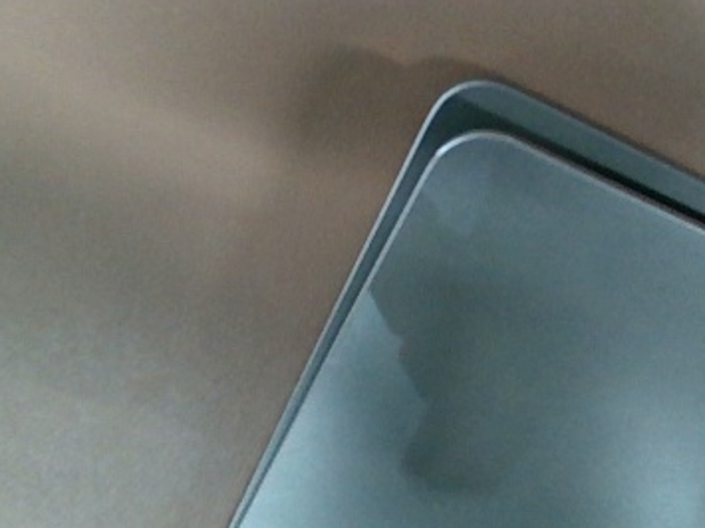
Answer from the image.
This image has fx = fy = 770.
- Looking at this photo, is point (x=64, y=56) or the lid @ (x=702, y=463) farther from where the picture was taken?
- The lid @ (x=702, y=463).
- In terms of distance from the camera, by what margin does point (x=128, y=433) exceed point (x=54, y=32)? Report lengths in centimeters.
- 4.8 cm.
- Which is nearer to us in this shot, point (x=477, y=399) or point (x=537, y=106)?
- Point (x=537, y=106).
- I wonder if point (x=76, y=487) is further away from the camera than point (x=36, y=211).
- Yes.
- Any idea how far point (x=36, y=211) is from the lid @ (x=702, y=463)? Report lengths in centimeters.
- 15.5 cm.
